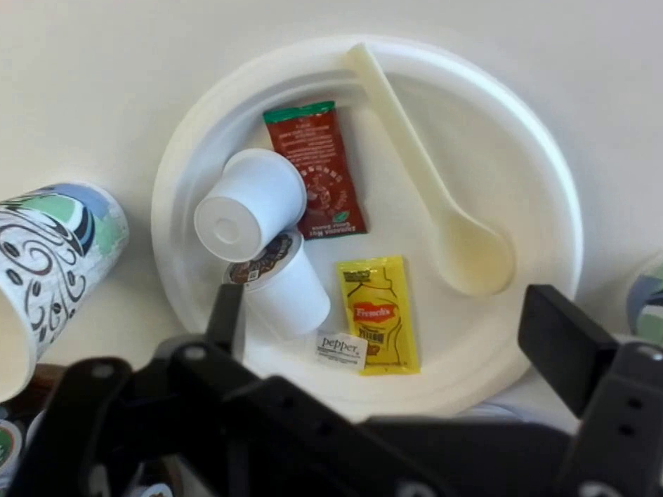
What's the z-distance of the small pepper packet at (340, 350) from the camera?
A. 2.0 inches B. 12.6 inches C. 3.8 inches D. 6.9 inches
B.
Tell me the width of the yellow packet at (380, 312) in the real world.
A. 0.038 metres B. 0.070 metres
A.
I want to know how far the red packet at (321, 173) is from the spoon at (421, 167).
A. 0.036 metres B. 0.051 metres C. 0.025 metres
B.
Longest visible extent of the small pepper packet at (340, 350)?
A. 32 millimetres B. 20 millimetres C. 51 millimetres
A.
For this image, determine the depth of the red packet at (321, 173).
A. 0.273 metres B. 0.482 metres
A.
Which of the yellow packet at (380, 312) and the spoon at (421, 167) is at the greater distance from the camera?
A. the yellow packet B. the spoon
A.
